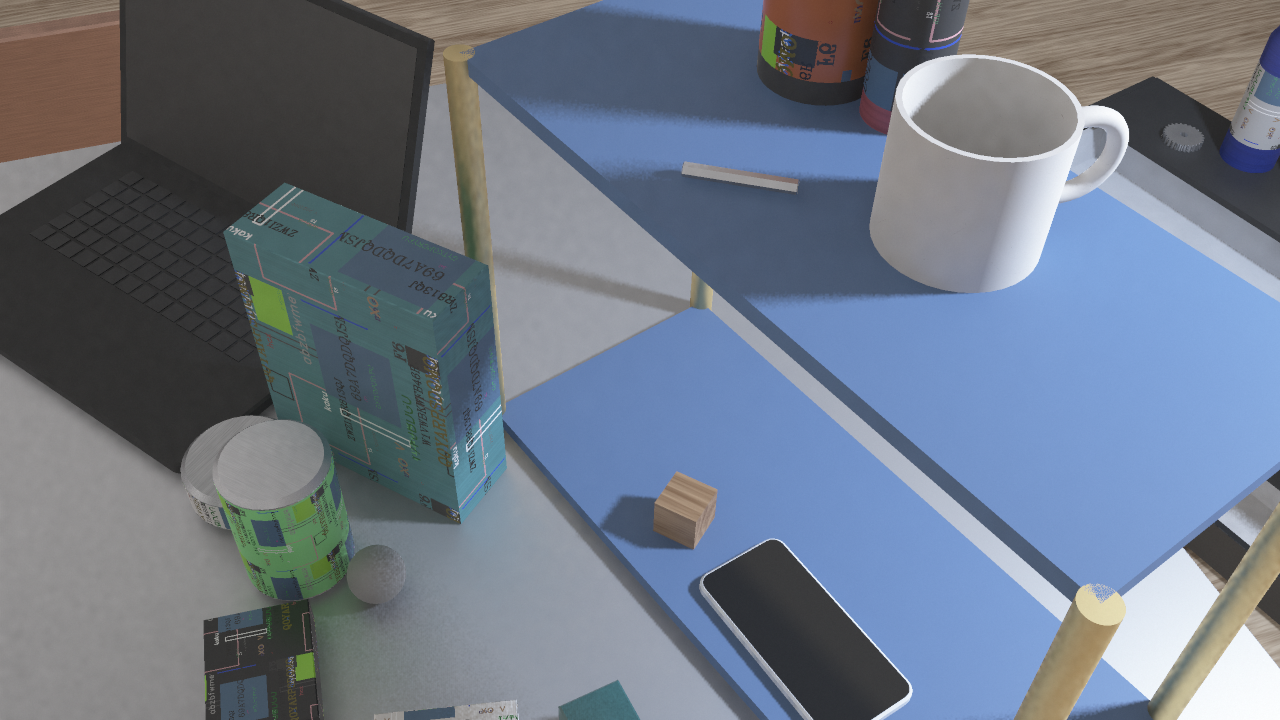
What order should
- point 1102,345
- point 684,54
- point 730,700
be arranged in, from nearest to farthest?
point 1102,345 → point 684,54 → point 730,700

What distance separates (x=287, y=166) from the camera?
41.41 inches

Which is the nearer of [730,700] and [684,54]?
[684,54]

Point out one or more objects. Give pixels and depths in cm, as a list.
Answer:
- laptop [182,172]: 113.2 cm
- ball [376,574]: 80.8 cm

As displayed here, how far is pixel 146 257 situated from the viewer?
1.05m

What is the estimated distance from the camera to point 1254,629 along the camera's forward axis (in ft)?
5.73

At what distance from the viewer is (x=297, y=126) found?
102.9 centimetres

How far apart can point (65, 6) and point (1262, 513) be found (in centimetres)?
269.1

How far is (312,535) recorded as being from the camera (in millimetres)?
790

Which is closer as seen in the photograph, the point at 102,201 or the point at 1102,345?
the point at 1102,345

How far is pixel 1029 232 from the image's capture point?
0.56 metres

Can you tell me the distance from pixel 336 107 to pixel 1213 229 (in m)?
1.32

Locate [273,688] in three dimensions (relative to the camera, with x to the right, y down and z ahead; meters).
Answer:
(-0.227, 0.204, 0.760)

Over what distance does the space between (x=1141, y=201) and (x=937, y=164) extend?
4.681 ft

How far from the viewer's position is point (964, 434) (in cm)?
52.1

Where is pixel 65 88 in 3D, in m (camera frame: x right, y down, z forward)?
(-0.884, -0.418, 1.888)

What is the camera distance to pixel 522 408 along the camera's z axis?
0.94 meters

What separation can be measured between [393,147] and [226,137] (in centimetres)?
20.0
